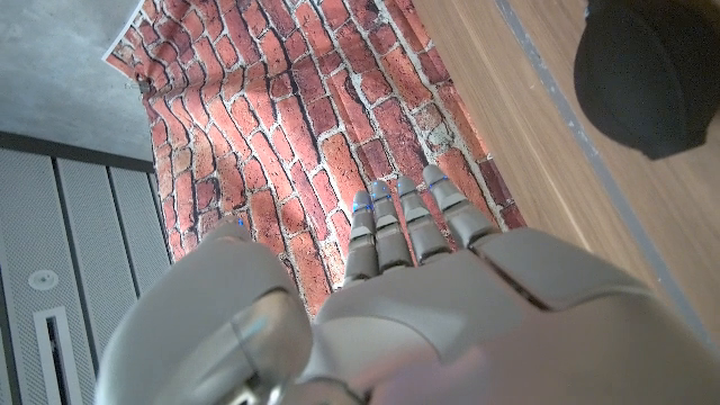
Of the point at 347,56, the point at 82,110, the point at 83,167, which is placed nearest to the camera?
the point at 347,56

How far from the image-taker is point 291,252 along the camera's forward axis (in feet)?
2.00

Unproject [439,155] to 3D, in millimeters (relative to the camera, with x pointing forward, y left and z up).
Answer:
(506, -172, 99)

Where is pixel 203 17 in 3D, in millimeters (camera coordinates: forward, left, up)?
(783, 473, 551)

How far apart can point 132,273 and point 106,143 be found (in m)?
0.63

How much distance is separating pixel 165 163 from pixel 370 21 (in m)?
0.72

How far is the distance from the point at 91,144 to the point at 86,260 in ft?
1.79

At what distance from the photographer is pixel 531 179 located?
15.12 inches

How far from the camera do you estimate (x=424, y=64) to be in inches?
22.31

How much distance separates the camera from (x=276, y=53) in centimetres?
74.6

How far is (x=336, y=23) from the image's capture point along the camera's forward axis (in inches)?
26.74

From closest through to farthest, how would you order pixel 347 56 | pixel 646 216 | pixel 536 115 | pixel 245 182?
pixel 646 216 → pixel 536 115 → pixel 347 56 → pixel 245 182

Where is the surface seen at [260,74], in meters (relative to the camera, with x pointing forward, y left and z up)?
(0.708, 0.266, 0.349)

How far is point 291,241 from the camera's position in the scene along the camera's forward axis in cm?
61.6

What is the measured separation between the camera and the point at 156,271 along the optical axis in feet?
4.07

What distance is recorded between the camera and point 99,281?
1.05m

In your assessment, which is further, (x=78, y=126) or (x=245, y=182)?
(x=78, y=126)

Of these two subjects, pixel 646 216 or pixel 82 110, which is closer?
pixel 646 216

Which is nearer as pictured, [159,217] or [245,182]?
[245,182]

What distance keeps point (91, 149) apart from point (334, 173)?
4.836ft

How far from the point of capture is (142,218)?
4.261 feet

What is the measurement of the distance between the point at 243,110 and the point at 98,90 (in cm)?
81.5
